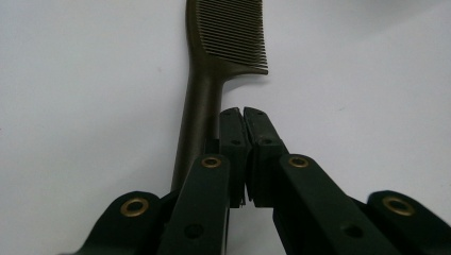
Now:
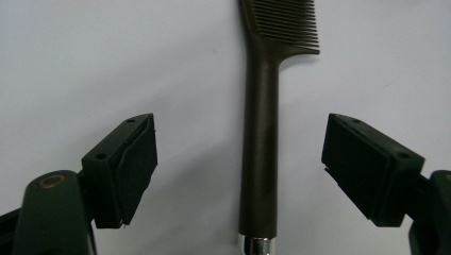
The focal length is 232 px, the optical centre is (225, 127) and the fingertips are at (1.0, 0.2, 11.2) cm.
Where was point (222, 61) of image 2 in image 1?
[166, 78]
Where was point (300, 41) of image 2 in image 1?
[247, 61]
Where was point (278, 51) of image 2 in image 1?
[222, 68]
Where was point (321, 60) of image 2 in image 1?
[272, 82]
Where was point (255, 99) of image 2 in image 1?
[193, 113]
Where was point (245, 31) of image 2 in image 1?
[190, 49]
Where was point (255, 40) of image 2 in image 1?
[198, 56]
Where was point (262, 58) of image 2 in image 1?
[204, 73]
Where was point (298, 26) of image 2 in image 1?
[246, 47]
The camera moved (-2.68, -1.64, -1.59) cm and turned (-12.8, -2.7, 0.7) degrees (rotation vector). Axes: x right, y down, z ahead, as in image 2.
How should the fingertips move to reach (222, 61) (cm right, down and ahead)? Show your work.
Match in image 1: (166, 78)
Lens distortion: small
Corrected for the turn = (166, 78) rotated by (12.8, 2.7, -0.7) degrees = (173, 22)
Disparity in x = 173 - 222 = -49 px
Pixels from centre = 173 - 225 = -52 px
Depth = (focal length * move right - pixels from centre * move ahead) / disparity = (232 * (-2.68) - (-52) * (-1.59)) / (-49) = (-621.76 - 82.68) / (-49) = -704.44 / (-49) = 14.4 cm
Right of the camera = (x - centre x) * depth / focal length = (222 - 225) * 14.4 / 232 = -0.2 cm
Down from the camera = (y - centre y) * depth / focal length = (61 - 127) * 14.4 / 232 = -4.1 cm
From the fingertips = (right, down, depth) - fingertips = (-0.2, -4.1, 14.4) - (1.0, 0.2, 11.2) = (-1.2, -4.3, 3.2) cm
If I closed now, would that point be between the fingertips? no
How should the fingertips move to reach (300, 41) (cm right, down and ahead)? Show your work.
Match in image 1: (247, 61)
Lens distortion: small
Corrected for the turn = (247, 61) rotated by (12.8, 2.7, -0.7) degrees = (260, -1)
Disparity in y = -1 - 41 = -42 px
Pixels from centre = -1 - 127 = -128 px
Depth = (focal length * move down - pixels from centre * move ahead) / disparity = (232 * (-1.64) - (-128) * (-1.59)) / (-42) = (-380.48 - 203.52) / (-42) = -584 / (-42) = 13.9 cm
Right of the camera = (x - centre x) * depth / focal length = (300 - 225) * 13.9 / 232 = 4.5 cm
Down from the camera = (y - centre y) * depth / focal length = (41 - 127) * 13.9 / 232 = -5.2 cm
From the fingertips = (right, down, depth) - fingertips = (4.5, -5.2, 13.9) - (1.0, 0.2, 11.2) = (3.5, -5.4, 2.7) cm
If I closed now, would that point be between the fingertips? no
